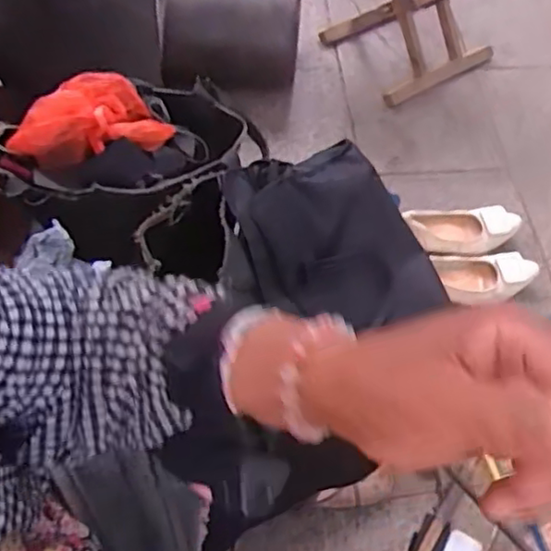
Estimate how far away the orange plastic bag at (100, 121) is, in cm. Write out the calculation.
Edge pixels: (9, 152), (165, 122)
Real size ≈ 22.5 cm
Apparent size = sqrt((165 - 9)^2 + (152 - 122)^2) = 159 px
Focal length ≈ 650 px
Distance from the camera = focal length * real size / apparent size = 650 * 22.5 / 159 = 92.0 cm
